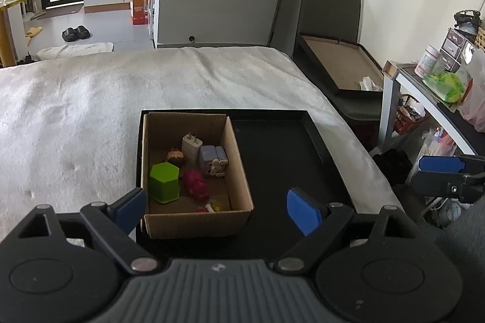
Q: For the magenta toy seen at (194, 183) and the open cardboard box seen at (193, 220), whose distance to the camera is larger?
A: the magenta toy
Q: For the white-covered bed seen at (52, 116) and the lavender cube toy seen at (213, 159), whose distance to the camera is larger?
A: the white-covered bed
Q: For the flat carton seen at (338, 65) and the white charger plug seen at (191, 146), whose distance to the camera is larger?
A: the flat carton
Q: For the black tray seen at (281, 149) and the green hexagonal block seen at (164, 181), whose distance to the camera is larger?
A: the black tray
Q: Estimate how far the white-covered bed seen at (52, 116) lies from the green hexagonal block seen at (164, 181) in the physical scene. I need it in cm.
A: about 37.7 centimetres
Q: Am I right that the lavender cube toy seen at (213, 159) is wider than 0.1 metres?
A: no
